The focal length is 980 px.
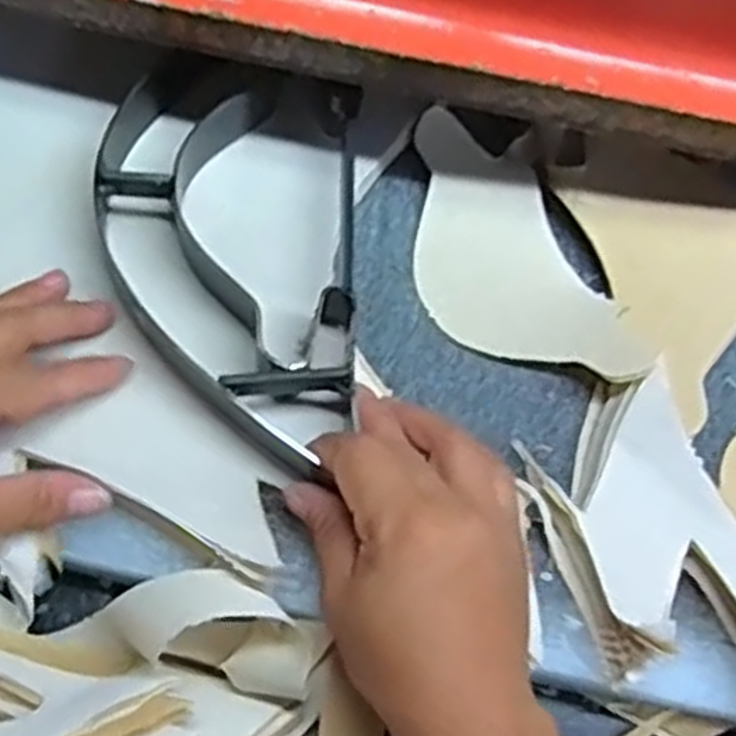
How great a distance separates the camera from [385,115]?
48.4cm

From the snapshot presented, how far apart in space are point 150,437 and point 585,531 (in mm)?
191

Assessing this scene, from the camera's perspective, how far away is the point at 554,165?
19.10 inches

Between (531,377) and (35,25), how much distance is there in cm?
28.2

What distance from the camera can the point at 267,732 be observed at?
0.397 metres

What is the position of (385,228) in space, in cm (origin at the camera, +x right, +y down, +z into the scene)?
(0.8, -6.6, 48.6)

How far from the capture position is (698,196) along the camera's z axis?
47.2cm

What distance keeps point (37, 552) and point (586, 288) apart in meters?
0.274

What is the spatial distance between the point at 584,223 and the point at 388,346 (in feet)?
0.360

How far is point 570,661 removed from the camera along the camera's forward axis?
409mm

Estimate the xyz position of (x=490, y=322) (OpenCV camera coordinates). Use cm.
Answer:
(5.7, -2.0, 46.6)

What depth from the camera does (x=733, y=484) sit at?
44.7cm

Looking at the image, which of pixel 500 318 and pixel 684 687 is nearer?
pixel 684 687

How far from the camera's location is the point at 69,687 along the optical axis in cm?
37.9

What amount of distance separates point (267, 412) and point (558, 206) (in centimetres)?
17.2

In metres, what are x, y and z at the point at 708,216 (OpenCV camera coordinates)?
(0.156, -0.068, 0.468)

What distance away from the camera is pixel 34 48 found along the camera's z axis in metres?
0.476

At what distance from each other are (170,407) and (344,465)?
9.8 centimetres

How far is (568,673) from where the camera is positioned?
40.9 centimetres
